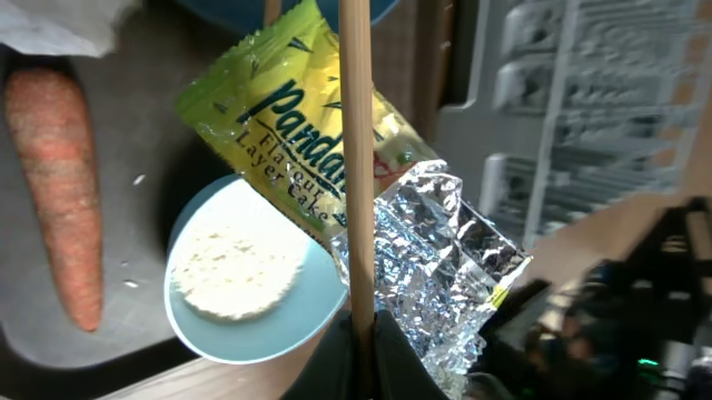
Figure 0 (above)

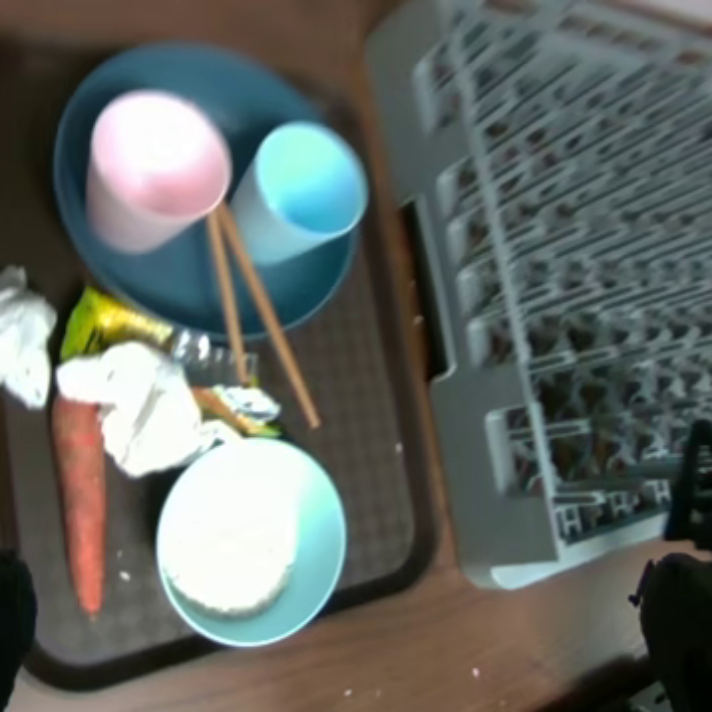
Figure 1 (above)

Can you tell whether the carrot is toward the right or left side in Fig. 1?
Left

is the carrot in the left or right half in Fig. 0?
Left

